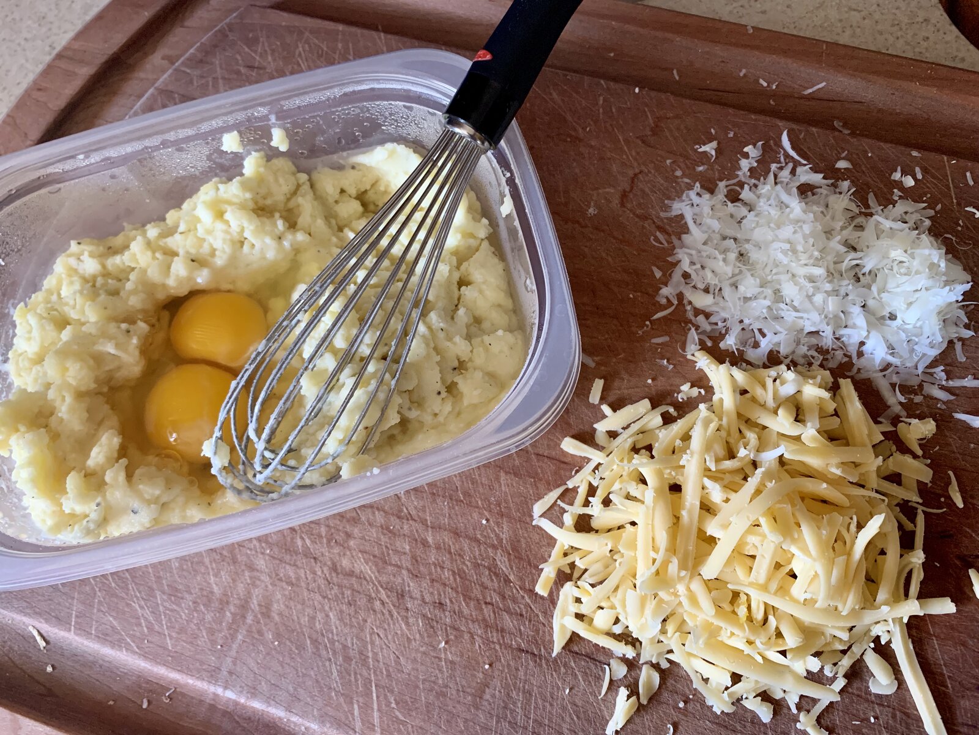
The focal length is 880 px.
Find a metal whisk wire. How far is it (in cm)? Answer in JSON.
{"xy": [339, 297], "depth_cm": 31.8}
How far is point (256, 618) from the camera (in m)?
0.331
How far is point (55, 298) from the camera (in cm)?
31.9
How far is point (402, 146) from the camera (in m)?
0.344
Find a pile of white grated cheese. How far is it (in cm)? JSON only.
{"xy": [815, 274], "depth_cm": 33.0}
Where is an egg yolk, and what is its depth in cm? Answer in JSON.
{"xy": [187, 409], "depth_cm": 32.3}
